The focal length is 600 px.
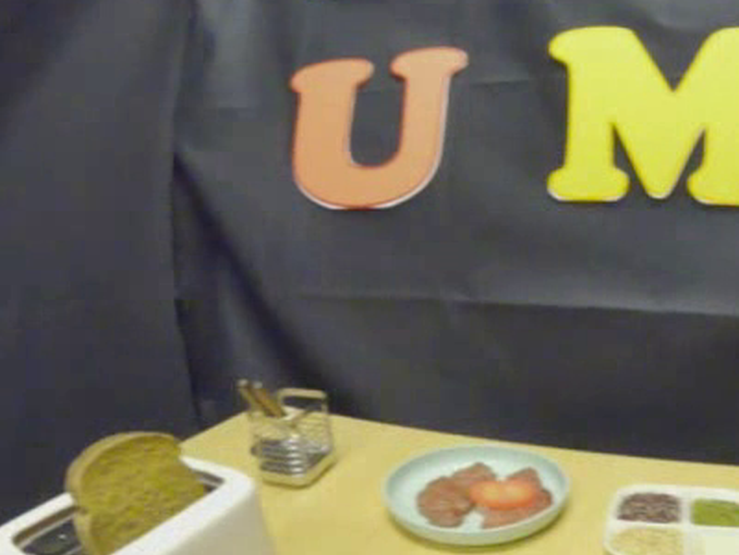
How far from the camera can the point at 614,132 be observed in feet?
2.603

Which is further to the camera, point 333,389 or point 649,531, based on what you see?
point 333,389

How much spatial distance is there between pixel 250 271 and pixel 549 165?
1.889 ft

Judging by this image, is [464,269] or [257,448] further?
[464,269]

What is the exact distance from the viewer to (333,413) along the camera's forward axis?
103.5cm

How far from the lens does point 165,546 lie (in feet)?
0.969

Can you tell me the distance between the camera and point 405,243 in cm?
95.6

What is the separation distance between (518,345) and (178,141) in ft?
2.760

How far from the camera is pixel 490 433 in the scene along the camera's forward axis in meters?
0.894

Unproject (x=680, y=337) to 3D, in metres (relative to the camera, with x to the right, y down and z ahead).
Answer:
(0.430, 0.092, 0.744)

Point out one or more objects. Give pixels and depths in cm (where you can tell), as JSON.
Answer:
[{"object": "brown bread slice", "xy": [130, 489], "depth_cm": 33.0}, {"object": "pale green plate", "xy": [412, 511], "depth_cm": 58.8}, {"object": "small glass holder", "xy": [292, 433]}]

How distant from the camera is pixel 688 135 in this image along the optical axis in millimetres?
738

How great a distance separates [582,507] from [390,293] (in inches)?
20.14

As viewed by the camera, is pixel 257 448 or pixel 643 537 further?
pixel 257 448

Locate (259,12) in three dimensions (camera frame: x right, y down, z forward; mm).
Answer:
(-290, -627, 1122)

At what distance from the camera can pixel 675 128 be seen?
2.450 feet

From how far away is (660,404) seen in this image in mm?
762

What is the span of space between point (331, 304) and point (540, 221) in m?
0.388
